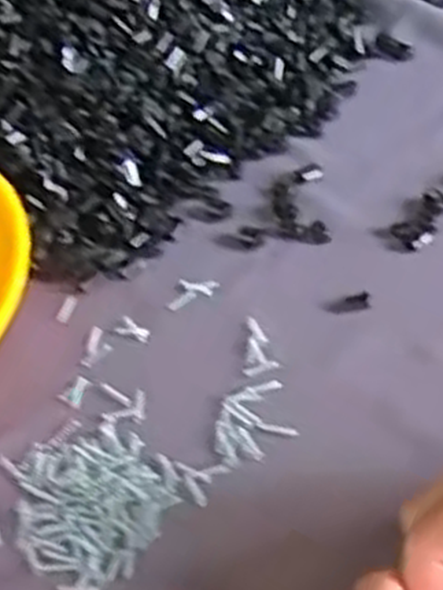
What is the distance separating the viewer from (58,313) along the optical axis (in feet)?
1.660

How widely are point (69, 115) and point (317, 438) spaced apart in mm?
244

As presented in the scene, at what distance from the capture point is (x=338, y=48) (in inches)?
24.82

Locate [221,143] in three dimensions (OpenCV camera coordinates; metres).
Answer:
(0.000, -0.090, 0.578)

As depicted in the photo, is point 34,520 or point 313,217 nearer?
point 34,520

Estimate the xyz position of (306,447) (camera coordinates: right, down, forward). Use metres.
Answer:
(0.038, 0.068, 0.434)

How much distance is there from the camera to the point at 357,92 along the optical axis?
1.996ft

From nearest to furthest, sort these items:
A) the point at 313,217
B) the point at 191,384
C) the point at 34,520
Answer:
the point at 34,520
the point at 191,384
the point at 313,217

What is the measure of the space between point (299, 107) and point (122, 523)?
28.9 centimetres

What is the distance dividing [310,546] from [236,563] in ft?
0.102

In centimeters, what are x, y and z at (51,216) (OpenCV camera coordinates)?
(-9.4, -4.4, 54.0)

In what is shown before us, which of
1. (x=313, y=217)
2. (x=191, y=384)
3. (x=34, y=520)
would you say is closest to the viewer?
(x=34, y=520)

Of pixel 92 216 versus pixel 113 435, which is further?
pixel 92 216

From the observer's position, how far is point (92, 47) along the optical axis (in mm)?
573

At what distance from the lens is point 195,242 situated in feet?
1.751

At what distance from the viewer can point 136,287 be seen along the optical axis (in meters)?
0.513

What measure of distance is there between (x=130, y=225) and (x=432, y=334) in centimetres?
17.5

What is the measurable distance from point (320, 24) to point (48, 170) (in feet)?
0.711

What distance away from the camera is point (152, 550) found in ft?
1.325

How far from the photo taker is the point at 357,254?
1.677 ft

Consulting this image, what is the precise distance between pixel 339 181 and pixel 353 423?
173 millimetres

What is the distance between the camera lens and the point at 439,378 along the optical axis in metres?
0.448
